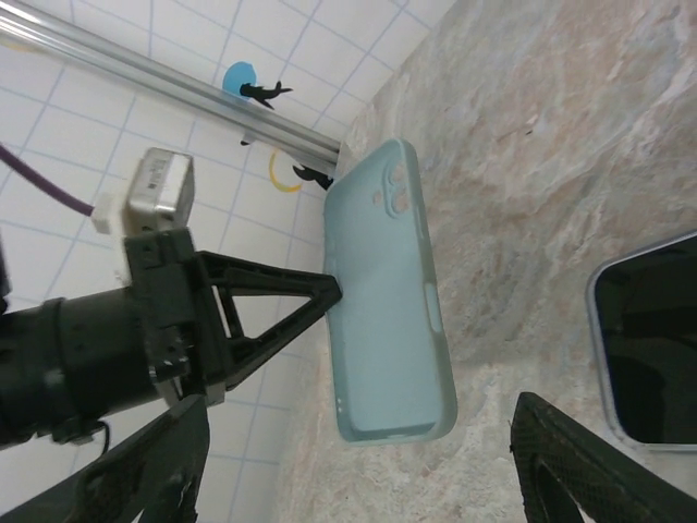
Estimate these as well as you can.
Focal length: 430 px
From the camera's perspective, should a hand pushing the phone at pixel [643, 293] sideways away from the gripper start on its left or right side?
[A] left [B] right

A

To back away from the phone, should the gripper move toward the right or left side of the image?
[A] left [B] right

A

